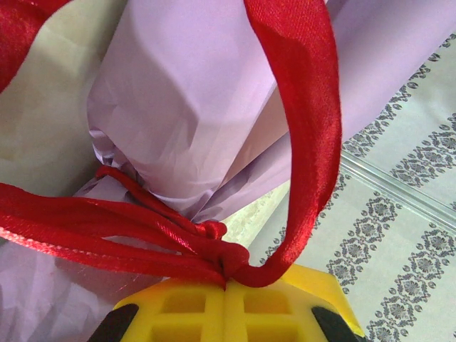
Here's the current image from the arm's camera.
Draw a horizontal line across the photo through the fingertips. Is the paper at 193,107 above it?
yes
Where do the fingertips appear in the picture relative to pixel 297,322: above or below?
above
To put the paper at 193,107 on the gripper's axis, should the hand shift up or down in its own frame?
up
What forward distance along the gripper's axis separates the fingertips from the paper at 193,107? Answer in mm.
6
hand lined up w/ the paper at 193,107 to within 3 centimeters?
no
